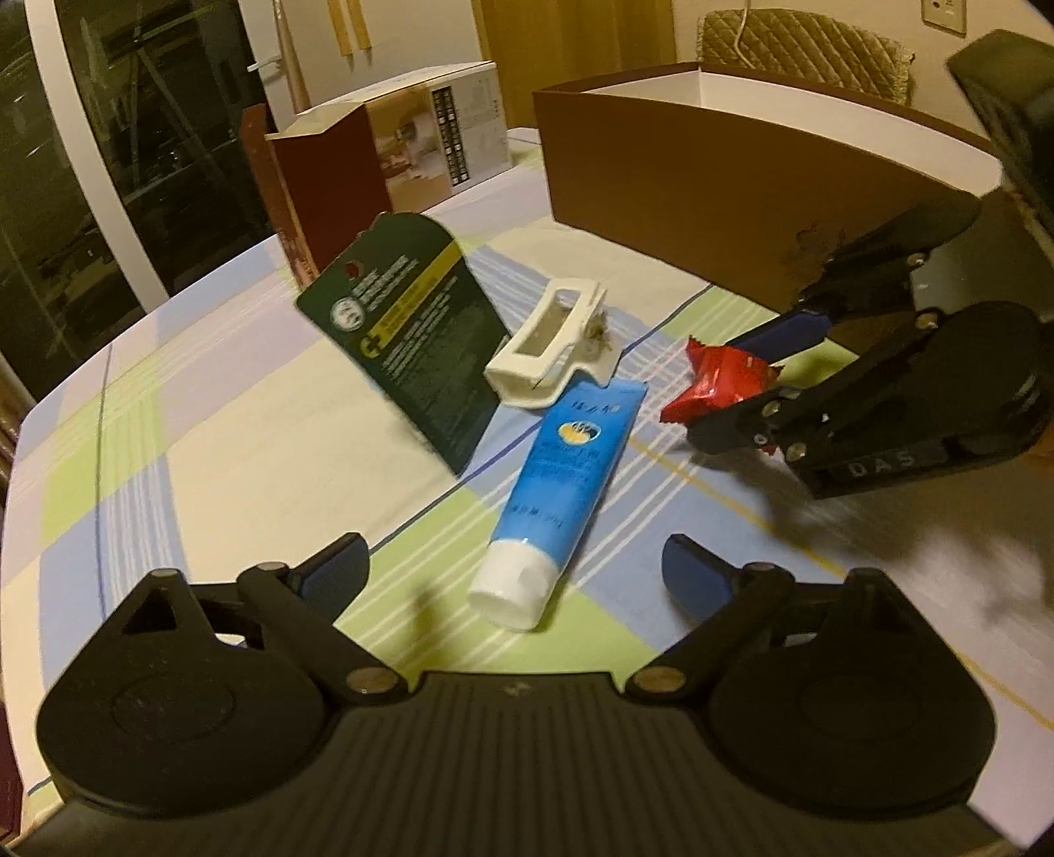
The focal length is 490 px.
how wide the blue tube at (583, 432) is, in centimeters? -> I'd estimate 3.2 centimeters.
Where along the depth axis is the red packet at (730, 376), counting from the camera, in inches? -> The depth is 7.4 inches.
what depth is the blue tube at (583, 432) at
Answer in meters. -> The camera is 0.217 meters from the blue tube at (583, 432).
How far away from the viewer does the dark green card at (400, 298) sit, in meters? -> Close to 0.207 meters.
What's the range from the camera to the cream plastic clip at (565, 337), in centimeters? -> Estimated at 23.7 centimeters.
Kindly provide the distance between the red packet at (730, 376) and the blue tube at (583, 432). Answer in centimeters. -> 6.9 centimeters
